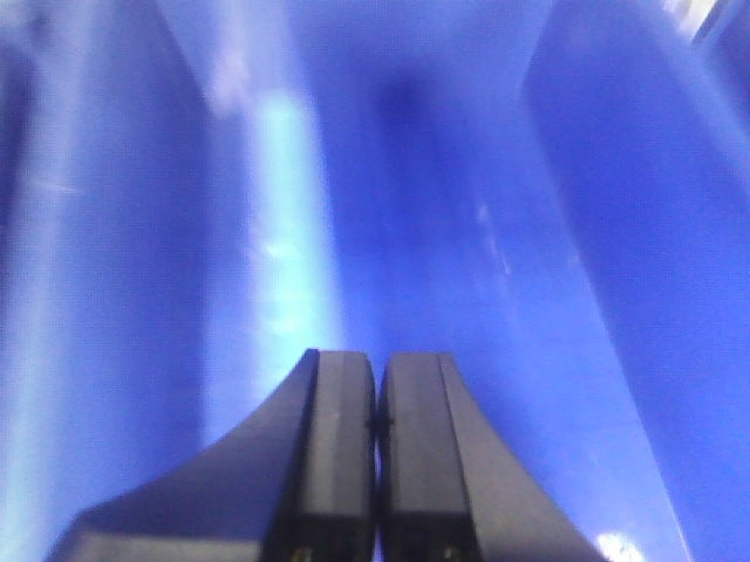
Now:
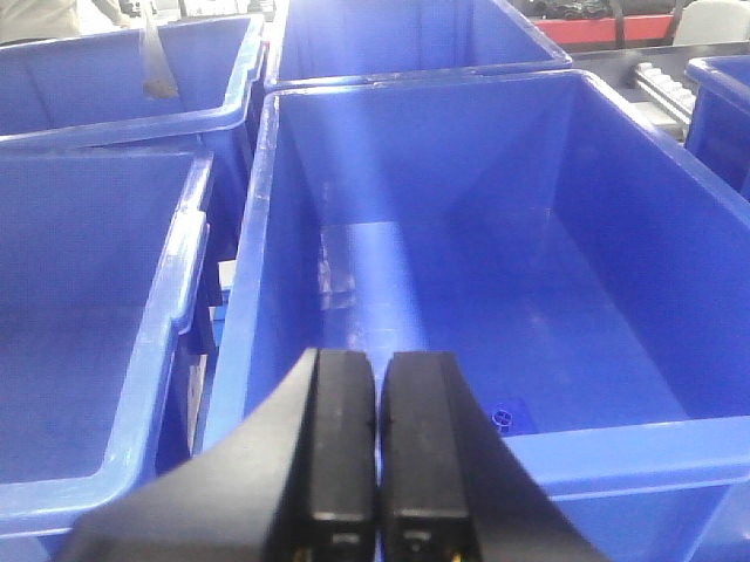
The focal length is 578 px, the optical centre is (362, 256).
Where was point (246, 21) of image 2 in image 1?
out of view
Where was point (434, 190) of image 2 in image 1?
[365, 69]
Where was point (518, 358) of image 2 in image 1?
[457, 340]
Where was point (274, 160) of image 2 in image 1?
[93, 83]
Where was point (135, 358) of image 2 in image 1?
out of view
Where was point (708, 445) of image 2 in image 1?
out of view
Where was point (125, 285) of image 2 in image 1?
out of view
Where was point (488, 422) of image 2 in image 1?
on the gripper
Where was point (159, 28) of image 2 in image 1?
out of view
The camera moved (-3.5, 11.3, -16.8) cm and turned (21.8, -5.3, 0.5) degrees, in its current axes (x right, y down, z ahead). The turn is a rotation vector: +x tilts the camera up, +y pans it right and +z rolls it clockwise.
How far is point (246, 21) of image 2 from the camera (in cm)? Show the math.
Match in image 1: out of view, so can't triangulate
Estimated depth ≈ 80.1 cm
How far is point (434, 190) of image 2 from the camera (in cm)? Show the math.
Match in image 1: (365, 69)
Lens distortion: small
Without the rotation = (365, 69) rotated by (-21.8, 5.3, -0.5) degrees = (417, 295)
Disparity in y = 295 − 190 = 105 px
Pixels from centre = 295 − 256 = 39 px
Depth = (focal length × move down − pixels from centre × move ahead) ÷ disparity = (578 × 11.3 − 39 × (-16.8)) ÷ 105 = (6531.4 − (-655.2)) ÷ 105 = 7186.6 ÷ 105 = 68.4 cm
